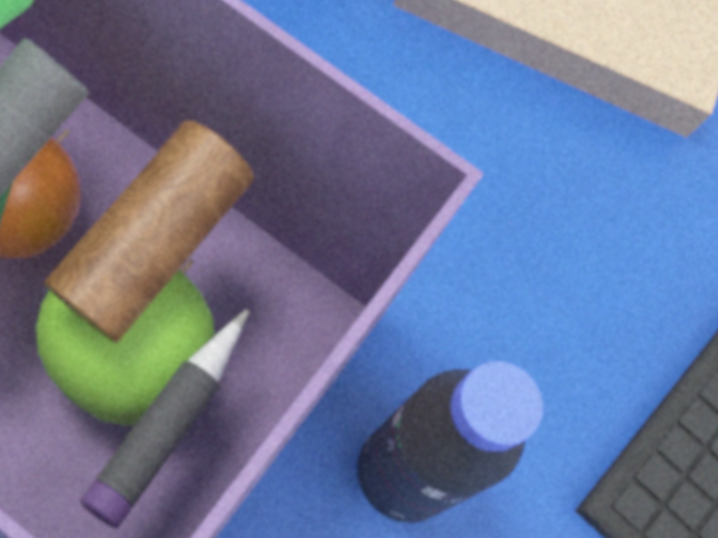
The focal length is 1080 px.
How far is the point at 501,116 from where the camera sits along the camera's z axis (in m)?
0.611

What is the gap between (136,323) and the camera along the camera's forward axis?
1.462ft

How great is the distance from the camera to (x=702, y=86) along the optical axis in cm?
60.7

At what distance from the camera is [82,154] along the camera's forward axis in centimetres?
55.2

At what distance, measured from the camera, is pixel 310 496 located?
51.8 cm

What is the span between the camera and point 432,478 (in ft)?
1.414

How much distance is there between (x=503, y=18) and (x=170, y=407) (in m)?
0.296

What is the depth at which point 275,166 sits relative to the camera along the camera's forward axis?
0.490m

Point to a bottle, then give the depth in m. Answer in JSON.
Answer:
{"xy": [449, 440], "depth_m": 0.413}

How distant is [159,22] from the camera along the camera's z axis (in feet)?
1.473

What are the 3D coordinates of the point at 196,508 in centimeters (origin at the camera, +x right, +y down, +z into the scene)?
(-7.5, 11.1, 50.3)

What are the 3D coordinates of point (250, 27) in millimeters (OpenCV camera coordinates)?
(-42, -92, 409)
